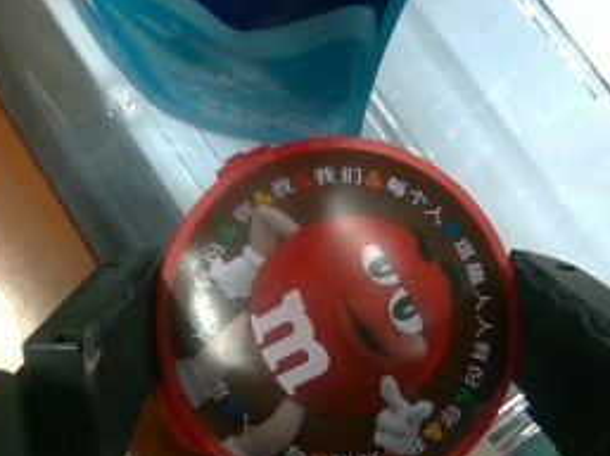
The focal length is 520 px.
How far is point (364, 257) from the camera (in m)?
0.082
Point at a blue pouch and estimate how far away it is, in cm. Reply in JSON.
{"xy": [250, 53], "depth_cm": 10.0}
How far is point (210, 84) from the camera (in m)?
0.124
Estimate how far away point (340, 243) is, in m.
0.083
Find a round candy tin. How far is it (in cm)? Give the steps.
Pixel: (338, 300)
Opposite edges: (160, 321), (516, 321)
Size in the image = 516 - 160 = 356 px
Actual size ≈ 5.7 cm
Depth = focal length × actual size / size in the image = 520 × 5.7 / 356 = 8.3 cm
